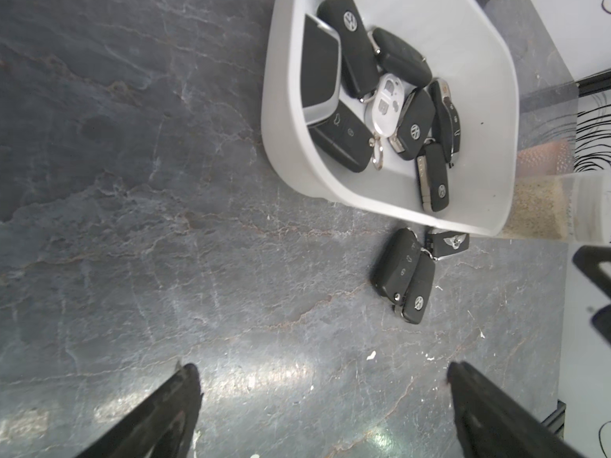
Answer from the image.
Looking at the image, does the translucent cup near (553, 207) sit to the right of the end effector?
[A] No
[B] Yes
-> [B] Yes
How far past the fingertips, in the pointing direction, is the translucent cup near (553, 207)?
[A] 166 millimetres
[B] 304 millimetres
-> [A] 166 millimetres
